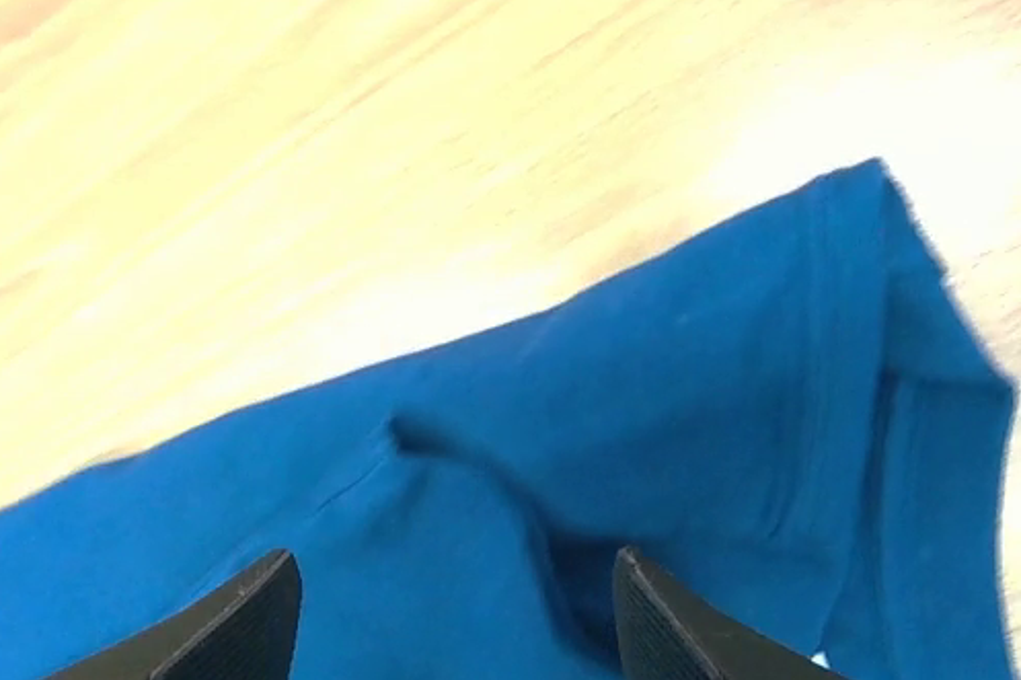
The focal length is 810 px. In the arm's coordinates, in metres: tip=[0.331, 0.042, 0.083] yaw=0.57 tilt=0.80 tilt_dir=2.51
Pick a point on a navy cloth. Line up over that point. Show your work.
Navy cloth: at (769, 407)
Going straight down, the gripper lands at: (523, 521)
Gap right in the picture ≈ 0.053 m
Gap up in the picture ≈ 0.028 m
Picture right, in the arm's axes = (cos(yaw), sin(yaw)) = (cos(0.57), sin(0.57)) = (0.842, 0.540)
Picture up, in the arm's axes = (-sin(yaw), cos(yaw)) = (-0.540, 0.842)
Move = gap right × picture right + gap up × picture up = 0.053 × (0.842, 0.540) + 0.028 × (-0.540, 0.842) = (0.030, 0.052) m
New position = tip + move = (0.331, 0.042) + (0.030, 0.052) = (0.361, 0.094) m
Length of the move = √(0.030² + 0.052²) = 0.060 m
Lined up to begin with (within 0.02 m)? 0.060 ≥ 0.02, so no
